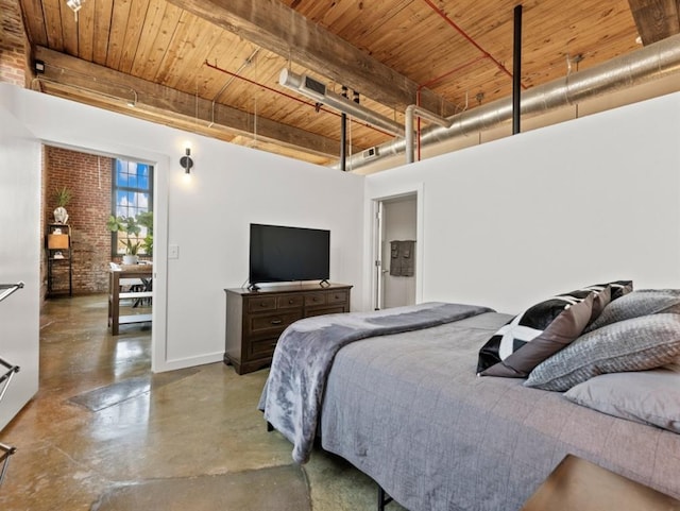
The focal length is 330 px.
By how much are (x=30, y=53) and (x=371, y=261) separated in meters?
4.52

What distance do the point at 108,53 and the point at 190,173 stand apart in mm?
1709

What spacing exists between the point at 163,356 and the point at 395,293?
150 inches

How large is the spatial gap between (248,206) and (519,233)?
2795 mm

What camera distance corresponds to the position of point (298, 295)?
11.6 feet

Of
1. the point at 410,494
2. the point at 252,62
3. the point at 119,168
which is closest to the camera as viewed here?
the point at 410,494

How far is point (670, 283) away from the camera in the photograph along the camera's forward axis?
2.29 m

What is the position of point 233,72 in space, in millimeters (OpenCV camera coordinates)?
(-1259, -2155, 3869)

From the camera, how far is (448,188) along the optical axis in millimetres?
3639

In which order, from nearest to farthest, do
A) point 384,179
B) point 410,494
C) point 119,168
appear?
point 410,494 < point 384,179 < point 119,168

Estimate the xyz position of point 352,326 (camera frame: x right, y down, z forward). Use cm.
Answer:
(7, 41, 188)

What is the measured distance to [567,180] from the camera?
9.02ft

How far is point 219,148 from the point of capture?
11.4ft

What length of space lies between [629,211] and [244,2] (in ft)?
10.8

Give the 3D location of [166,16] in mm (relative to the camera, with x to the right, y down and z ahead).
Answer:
(-1559, -2146, 2945)

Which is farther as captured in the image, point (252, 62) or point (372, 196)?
point (372, 196)

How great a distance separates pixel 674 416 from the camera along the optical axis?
0.82m

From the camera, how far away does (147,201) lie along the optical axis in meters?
8.63

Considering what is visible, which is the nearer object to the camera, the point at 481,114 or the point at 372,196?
the point at 481,114

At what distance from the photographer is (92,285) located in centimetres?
787

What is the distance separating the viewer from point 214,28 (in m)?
3.09

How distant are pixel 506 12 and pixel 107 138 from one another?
11.8 ft
